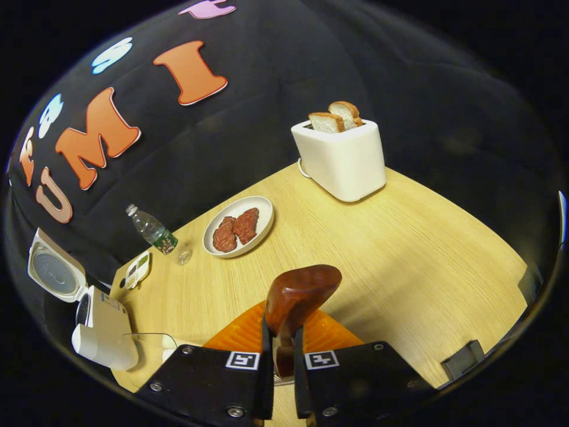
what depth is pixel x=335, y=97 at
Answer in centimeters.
53 cm
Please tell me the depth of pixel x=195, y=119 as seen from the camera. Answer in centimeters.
46 cm
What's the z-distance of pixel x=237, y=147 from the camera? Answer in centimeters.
56 cm
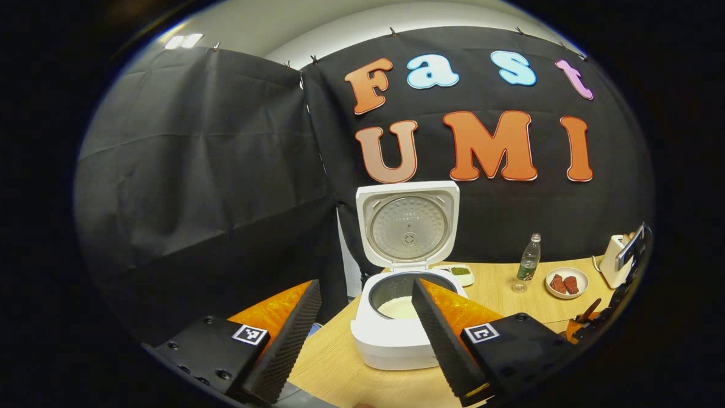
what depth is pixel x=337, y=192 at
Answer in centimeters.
112 cm
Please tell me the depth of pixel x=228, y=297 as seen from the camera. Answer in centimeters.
53 cm
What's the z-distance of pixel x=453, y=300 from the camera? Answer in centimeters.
10 cm
